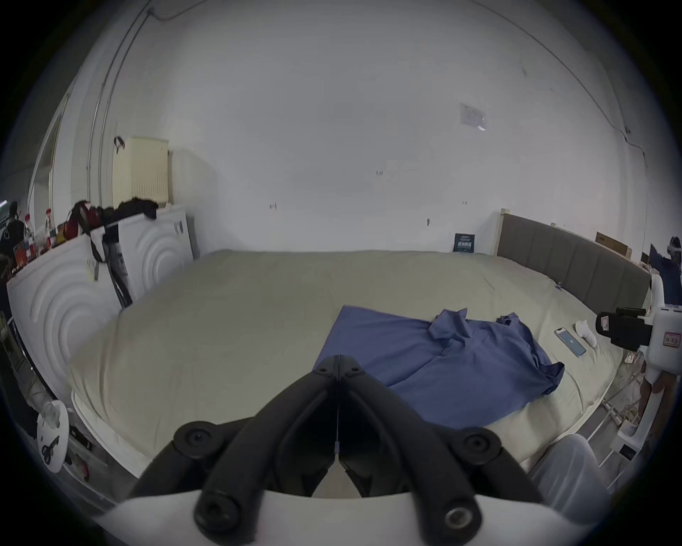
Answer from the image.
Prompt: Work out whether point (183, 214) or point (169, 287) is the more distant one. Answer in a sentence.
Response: Point (183, 214) is further away.

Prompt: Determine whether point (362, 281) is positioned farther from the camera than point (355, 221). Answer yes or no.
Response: no

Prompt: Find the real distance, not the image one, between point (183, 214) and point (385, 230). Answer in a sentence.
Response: That's roughly 129.4 cm.

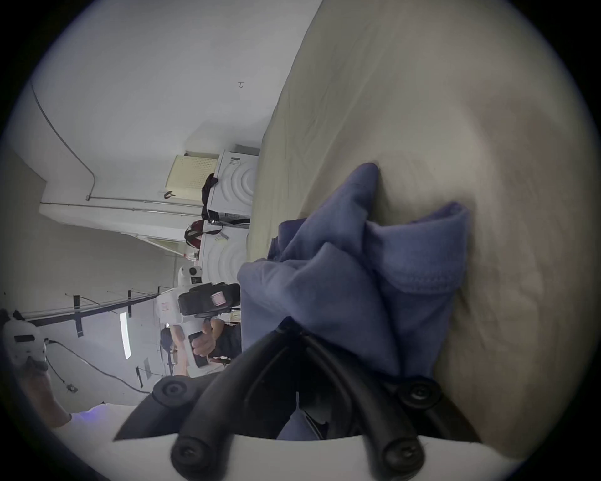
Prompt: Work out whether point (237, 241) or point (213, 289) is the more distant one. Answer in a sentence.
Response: Point (237, 241) is further away.

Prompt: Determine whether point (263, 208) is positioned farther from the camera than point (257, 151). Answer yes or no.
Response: no

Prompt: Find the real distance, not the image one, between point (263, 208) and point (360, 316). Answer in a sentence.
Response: That's roughly 51.4 cm.

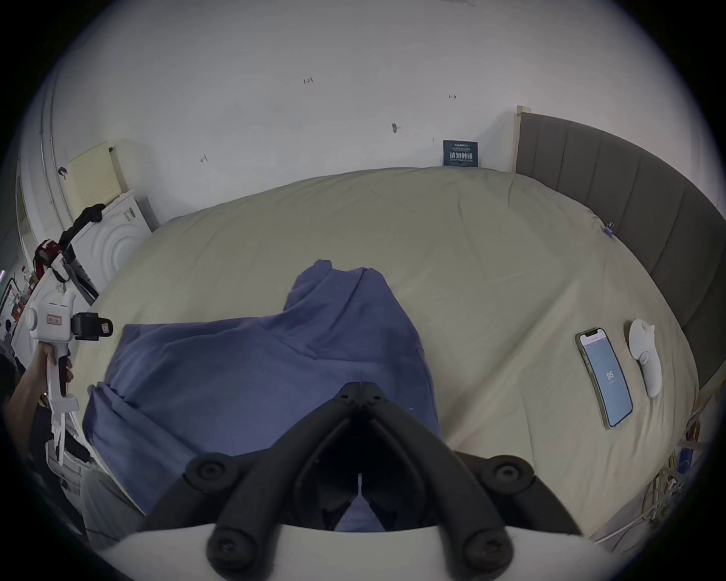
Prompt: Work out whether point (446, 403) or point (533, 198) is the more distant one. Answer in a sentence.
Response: Point (533, 198) is further away.

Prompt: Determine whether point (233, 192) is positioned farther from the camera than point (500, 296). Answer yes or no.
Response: yes

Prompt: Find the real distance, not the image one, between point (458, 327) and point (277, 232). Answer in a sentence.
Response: That's roughly 43.6 cm.

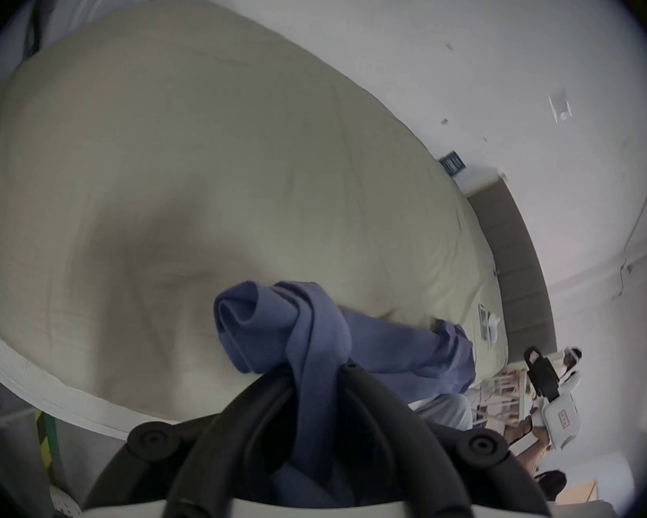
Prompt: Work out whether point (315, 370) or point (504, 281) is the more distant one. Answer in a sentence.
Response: Point (504, 281) is further away.

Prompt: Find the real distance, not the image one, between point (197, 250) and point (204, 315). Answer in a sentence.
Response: That's roughly 6.5 cm.

